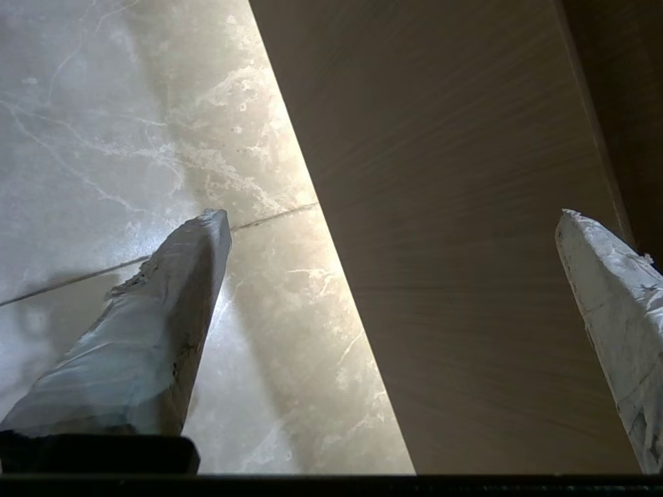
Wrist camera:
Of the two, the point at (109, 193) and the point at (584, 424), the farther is the point at (109, 193).
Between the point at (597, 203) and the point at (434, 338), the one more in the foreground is the point at (597, 203).
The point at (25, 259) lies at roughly 496 mm from the camera.
